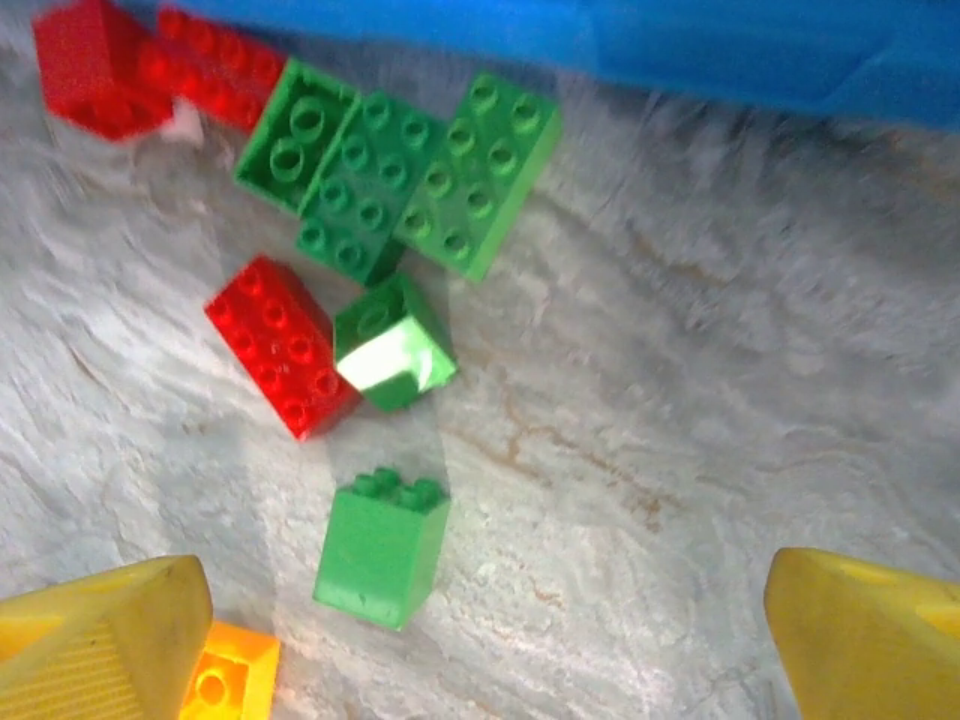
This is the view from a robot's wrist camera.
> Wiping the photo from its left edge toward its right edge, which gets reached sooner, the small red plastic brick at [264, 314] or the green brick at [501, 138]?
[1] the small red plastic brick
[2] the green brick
[1] the small red plastic brick
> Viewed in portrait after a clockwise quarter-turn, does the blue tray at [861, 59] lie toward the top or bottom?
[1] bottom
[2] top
[1] bottom
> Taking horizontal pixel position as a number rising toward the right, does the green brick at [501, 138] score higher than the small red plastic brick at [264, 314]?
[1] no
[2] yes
[2] yes
